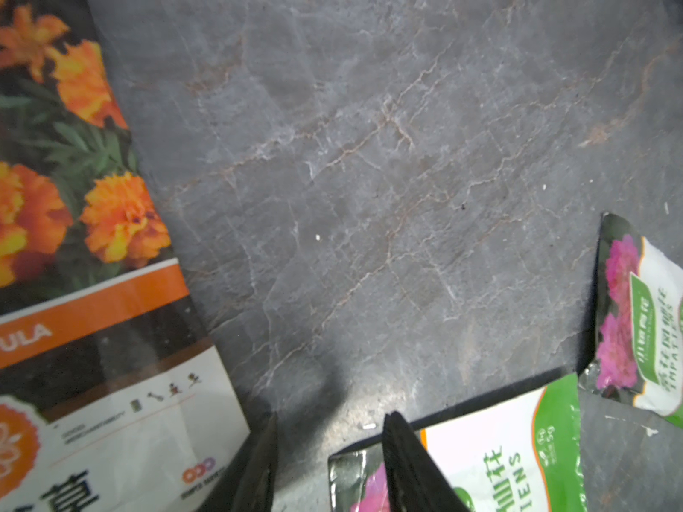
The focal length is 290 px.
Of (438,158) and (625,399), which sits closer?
(438,158)

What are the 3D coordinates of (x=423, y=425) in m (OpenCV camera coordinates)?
(0.035, 0.068, 0.124)

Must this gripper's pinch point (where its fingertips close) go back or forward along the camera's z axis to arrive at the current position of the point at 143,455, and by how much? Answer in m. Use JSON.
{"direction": "back", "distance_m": 0.017}

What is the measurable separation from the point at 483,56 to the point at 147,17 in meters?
0.146

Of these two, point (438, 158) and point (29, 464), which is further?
point (438, 158)

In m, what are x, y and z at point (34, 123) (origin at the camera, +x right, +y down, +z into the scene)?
(-0.079, -0.032, 0.070)

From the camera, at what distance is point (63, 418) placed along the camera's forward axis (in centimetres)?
7.0

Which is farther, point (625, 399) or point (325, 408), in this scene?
point (625, 399)

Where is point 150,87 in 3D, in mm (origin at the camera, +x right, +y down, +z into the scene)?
(-58, -48, 85)

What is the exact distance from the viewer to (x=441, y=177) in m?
0.133

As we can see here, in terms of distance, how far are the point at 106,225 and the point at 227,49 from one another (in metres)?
0.066

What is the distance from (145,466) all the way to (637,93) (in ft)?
1.108

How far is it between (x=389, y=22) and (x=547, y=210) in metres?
0.124

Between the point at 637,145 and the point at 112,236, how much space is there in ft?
1.009

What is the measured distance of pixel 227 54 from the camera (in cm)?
9.5

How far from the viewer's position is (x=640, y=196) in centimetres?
21.0

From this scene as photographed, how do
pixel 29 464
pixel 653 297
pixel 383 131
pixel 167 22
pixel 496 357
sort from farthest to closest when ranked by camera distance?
pixel 653 297 > pixel 496 357 > pixel 383 131 > pixel 167 22 > pixel 29 464

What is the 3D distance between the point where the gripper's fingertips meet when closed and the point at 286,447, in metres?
0.019

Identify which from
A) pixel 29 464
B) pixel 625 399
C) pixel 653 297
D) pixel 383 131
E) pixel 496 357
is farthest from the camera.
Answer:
pixel 653 297

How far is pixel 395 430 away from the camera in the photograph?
0.081m

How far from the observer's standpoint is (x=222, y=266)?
3.60 inches

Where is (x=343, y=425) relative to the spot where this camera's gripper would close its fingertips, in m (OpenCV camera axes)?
(0.005, 0.009, 0.013)

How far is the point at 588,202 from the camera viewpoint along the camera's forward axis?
18.2 cm

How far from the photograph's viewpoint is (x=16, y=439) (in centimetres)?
6.5

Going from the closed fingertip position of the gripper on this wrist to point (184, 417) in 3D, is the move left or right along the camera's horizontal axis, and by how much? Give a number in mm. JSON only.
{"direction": "left", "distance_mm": 42}

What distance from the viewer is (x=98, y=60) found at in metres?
0.076
